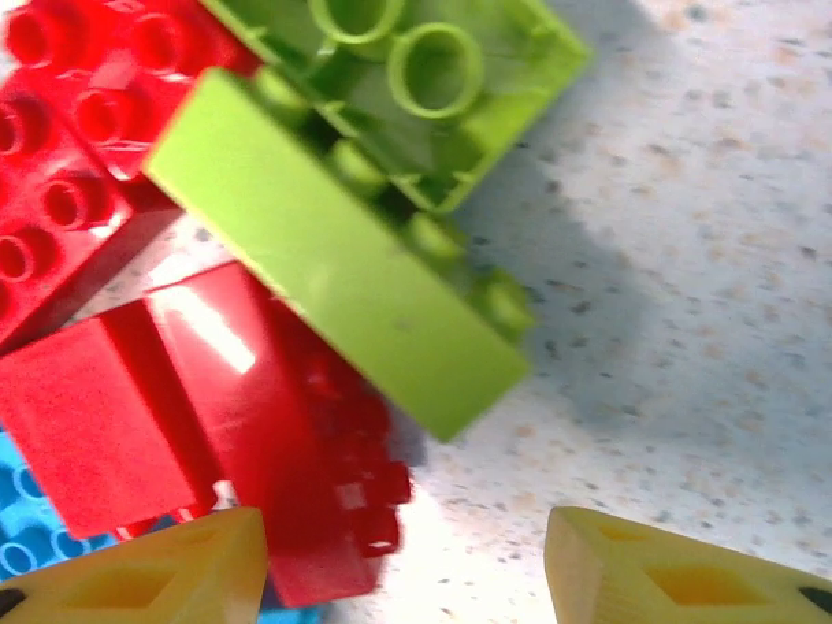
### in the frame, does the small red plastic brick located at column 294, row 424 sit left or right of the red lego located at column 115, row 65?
right

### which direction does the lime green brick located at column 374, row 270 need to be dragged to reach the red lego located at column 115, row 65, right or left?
left

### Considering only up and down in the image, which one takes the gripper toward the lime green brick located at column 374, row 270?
up

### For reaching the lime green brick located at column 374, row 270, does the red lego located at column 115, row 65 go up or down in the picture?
down

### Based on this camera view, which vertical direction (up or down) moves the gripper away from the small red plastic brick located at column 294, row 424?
down

